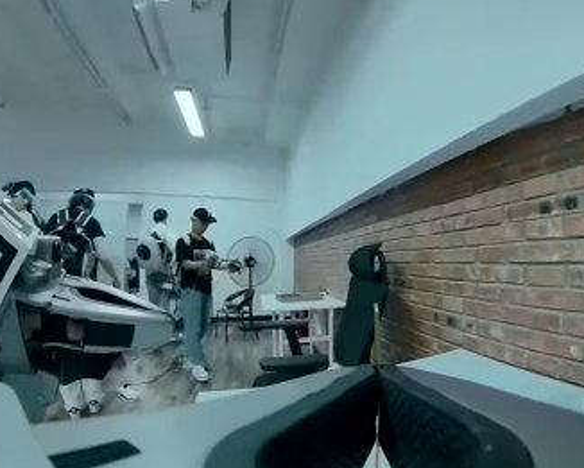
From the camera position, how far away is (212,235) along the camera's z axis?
14.890 feet

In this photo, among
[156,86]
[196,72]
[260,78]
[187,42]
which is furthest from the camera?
[156,86]

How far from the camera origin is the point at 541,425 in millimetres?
43

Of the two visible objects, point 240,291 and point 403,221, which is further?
point 240,291

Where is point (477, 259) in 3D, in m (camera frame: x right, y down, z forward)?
(0.570, 0.083, 0.709)

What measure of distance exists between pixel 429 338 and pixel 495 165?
70.6 cm

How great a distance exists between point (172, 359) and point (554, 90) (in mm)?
3523

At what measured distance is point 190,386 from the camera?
7.326ft

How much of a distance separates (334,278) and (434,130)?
1684 millimetres

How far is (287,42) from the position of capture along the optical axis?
7.873ft

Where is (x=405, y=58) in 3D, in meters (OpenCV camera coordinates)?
(0.428, -0.748, 0.946)

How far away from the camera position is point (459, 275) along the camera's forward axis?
0.79 meters

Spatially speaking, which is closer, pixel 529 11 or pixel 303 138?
pixel 529 11

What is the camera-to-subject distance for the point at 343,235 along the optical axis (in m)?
2.08

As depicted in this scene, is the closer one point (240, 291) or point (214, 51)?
point (214, 51)

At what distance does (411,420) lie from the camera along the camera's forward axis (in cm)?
7.7

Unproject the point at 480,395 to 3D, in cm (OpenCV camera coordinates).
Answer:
(5.8, 5.5, 6.6)

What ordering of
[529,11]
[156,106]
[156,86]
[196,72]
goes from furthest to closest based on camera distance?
[156,106]
[156,86]
[196,72]
[529,11]

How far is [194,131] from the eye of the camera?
400.3 cm

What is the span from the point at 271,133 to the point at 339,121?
9.021 feet

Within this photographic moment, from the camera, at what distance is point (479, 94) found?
0.55 meters

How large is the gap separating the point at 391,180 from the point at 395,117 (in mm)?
273

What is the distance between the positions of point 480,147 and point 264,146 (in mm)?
4345
